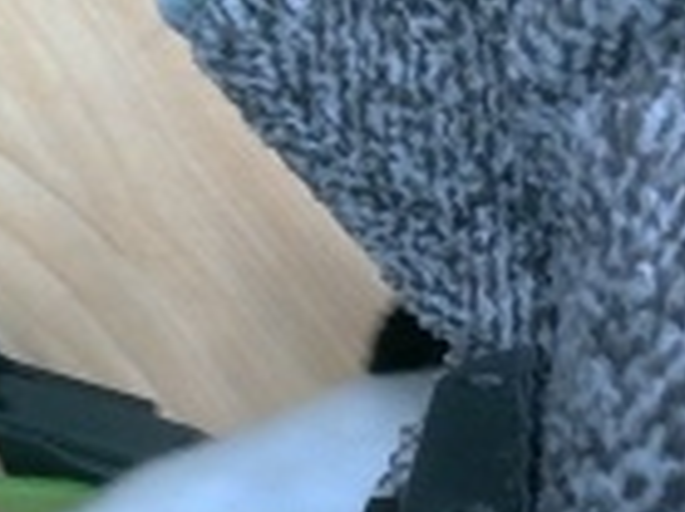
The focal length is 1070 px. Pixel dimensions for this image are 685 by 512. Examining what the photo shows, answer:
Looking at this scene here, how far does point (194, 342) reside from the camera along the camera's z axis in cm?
24.1

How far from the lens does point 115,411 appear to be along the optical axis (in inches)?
6.96

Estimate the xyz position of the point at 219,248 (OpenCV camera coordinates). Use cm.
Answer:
(-2.6, -0.1, 24.8)

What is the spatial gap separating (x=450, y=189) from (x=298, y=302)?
0.432 feet

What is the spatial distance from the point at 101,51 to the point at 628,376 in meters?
0.23

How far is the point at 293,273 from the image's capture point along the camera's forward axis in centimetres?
23.9

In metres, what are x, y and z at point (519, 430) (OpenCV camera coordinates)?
(0.015, 0.015, 0.089)

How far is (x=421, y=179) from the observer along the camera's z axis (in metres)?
0.11

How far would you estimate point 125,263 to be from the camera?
25.5 centimetres

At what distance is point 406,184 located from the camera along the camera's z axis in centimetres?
11.0

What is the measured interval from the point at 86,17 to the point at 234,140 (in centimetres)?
5.6

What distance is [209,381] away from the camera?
0.24 meters

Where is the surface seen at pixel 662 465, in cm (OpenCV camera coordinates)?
(2.1, 1.4, 6.8)

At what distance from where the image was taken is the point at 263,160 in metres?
0.25

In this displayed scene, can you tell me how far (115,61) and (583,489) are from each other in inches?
8.91

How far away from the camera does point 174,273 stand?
250 millimetres

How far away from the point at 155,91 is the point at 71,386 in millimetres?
109

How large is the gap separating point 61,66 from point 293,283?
87 mm
